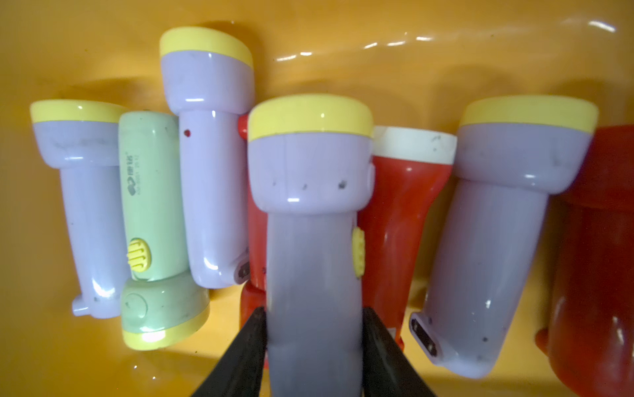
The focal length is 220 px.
The lilac flashlight seen at column 310, row 164 is how far from the camera? Roughly is fine. Tell me briefly.
About 3 in.
Depth of the surface at column 429, row 271 from the viewer? Roughly is fine. Tell me briefly.
Somewhere near 5 in.
At what distance from the camera does the surface at column 209, row 164 appear? Roughly is fine. Answer in a sentence.
That's 5 in.
